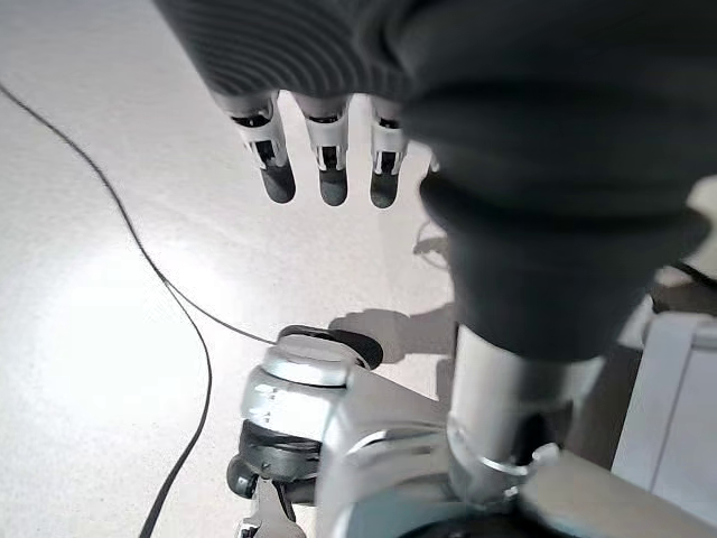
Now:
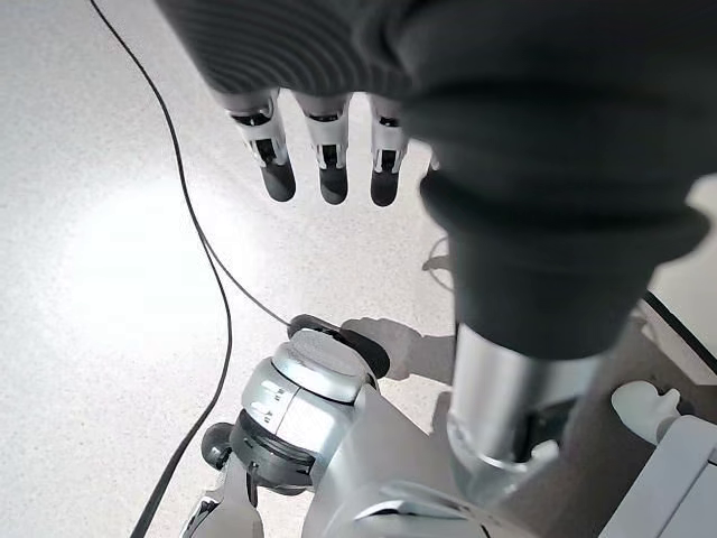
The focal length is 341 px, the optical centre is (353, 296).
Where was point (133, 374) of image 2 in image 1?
[139, 435]
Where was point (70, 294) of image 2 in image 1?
[52, 375]
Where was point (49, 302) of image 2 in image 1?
[34, 389]
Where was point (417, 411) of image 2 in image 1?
[423, 387]
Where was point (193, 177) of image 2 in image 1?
[143, 228]
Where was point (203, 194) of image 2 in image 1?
[157, 241]
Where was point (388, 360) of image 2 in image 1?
[380, 348]
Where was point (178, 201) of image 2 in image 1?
[135, 254]
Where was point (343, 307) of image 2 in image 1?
[325, 310]
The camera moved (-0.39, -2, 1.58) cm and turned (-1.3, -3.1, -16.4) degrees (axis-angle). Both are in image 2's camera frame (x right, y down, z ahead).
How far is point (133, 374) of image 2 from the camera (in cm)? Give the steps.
In image 1: (139, 435)
Lens distortion: small
With the camera's turn undone = (139, 435) rotated by (1.3, 3.1, 16.4) degrees = (137, 361)
Disparity in y = 361 - 374 = -13 px
Pixels from centre = 361 - 296 = 65 px
Depth = (focal length · move down - pixels from centre · move ahead) / disparity = (341 · (-2) - 65 · 1.58) / (-13) = (-682 - 102.7) / (-13) = -784.7 / (-13) = 60.4 cm
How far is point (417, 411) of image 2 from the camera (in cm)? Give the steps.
In image 1: (423, 387)
Lens distortion: small
With the camera's turn undone = (423, 387) rotated by (1.3, 3.1, 16.4) degrees = (414, 398)
Disparity in y = 398 - 411 = -13 px
Pixels from centre = 398 - 296 = 102 px
Depth = (focal length · move down - pixels from centre · move ahead) / disparity = (341 · (-2) - 102 · 1.58) / (-13) = (-682 - 161.16) / (-13) = -843.16 / (-13) = 64.9 cm
